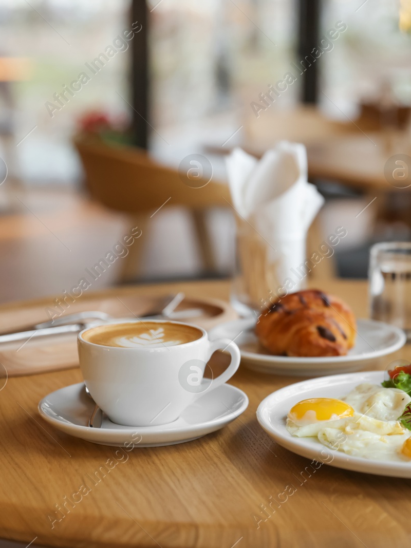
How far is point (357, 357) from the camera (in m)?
1.049
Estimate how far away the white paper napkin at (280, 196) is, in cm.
133.4
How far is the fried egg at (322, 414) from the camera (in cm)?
77.1
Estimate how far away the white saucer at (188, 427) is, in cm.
81.2
